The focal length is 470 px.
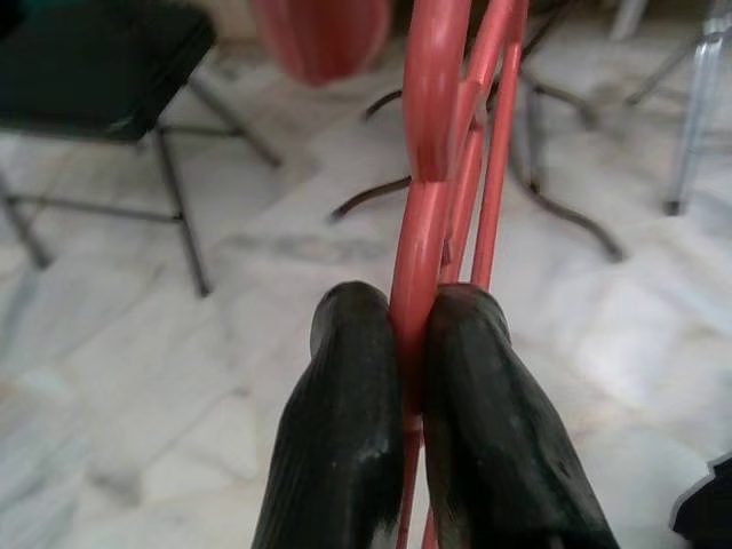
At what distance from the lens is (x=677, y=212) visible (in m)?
1.038

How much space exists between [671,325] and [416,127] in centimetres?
99.6

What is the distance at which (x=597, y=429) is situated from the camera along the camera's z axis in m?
0.790

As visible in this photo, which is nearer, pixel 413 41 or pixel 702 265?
pixel 413 41

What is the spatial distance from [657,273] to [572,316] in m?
0.218

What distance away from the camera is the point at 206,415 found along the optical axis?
82.4 centimetres

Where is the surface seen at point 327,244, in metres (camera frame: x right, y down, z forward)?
(-0.096, -0.067, 1.025)

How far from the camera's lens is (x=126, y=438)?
81.5 cm

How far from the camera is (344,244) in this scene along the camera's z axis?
1.023 metres

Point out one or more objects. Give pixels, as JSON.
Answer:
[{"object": "empty red hanger", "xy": [440, 150]}]

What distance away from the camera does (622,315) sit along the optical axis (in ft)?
2.953

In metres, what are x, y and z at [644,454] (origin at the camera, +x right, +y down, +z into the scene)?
(0.454, 0.299, 0.771)

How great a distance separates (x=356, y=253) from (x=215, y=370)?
368 millimetres

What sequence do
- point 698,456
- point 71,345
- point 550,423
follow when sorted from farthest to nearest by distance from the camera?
point 71,345 > point 698,456 > point 550,423

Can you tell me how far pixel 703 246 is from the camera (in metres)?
0.989

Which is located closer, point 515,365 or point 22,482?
point 515,365

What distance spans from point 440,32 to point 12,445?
105.3 centimetres

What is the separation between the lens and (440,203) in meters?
0.081
